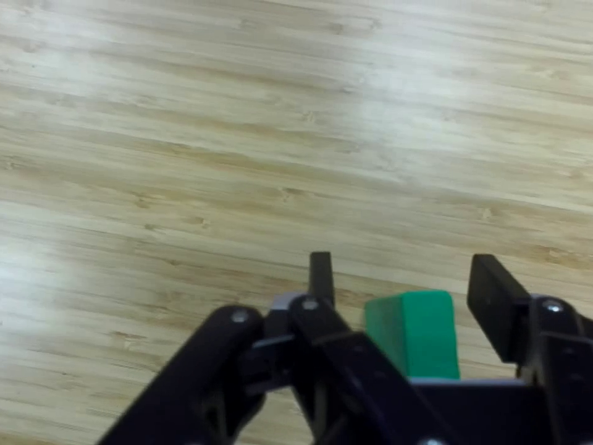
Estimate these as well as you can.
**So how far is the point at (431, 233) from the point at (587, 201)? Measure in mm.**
85 mm.

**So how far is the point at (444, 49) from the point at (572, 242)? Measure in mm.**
125 mm.

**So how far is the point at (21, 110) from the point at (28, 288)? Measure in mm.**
94 mm.

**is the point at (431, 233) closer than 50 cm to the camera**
Yes.

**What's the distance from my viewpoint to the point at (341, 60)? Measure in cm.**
25 cm.

